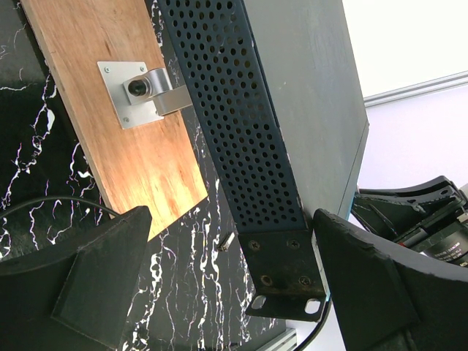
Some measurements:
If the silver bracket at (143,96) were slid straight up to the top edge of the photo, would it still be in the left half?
yes
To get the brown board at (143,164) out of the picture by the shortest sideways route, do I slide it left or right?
left
